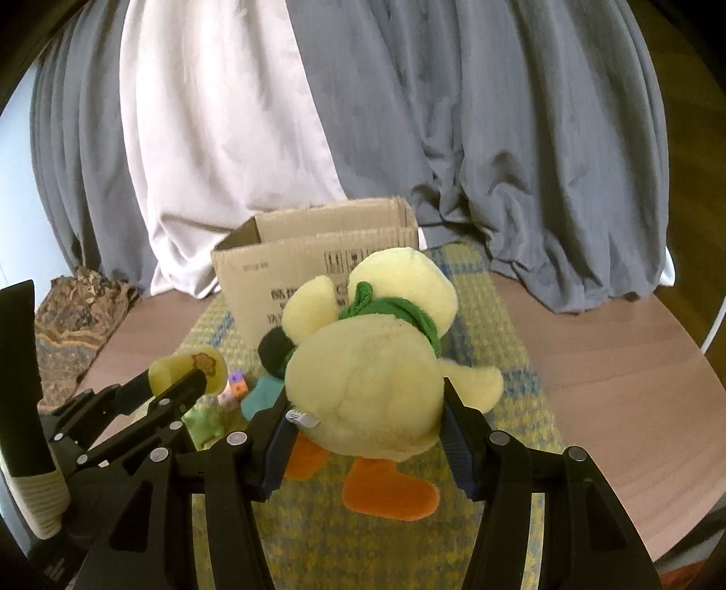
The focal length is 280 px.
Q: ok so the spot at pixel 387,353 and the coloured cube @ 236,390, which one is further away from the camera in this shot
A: coloured cube @ 236,390
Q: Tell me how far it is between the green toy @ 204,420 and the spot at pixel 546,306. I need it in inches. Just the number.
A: 19
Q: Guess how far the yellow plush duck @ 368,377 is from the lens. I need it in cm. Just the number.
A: 10
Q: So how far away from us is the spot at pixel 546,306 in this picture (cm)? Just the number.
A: 38
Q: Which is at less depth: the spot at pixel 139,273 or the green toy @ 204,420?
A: green toy @ 204,420
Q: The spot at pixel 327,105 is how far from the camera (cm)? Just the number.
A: 42
